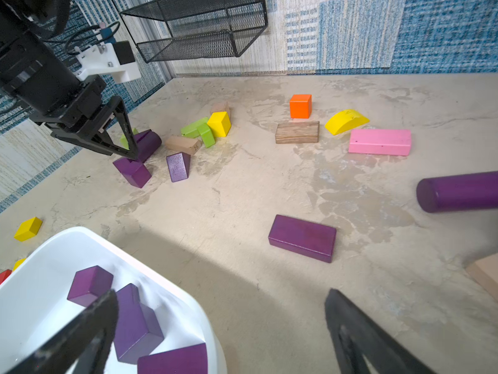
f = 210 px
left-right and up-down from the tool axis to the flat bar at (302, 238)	7.6 centimeters to the right; 4.6 centimeters down
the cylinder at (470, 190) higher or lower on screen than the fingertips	higher
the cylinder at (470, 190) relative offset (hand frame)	20.6 centimeters to the right; 0.6 centimeters up; 9.4 centimeters forward
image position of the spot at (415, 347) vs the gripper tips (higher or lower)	lower
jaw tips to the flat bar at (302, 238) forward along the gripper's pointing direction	9.9 centimeters
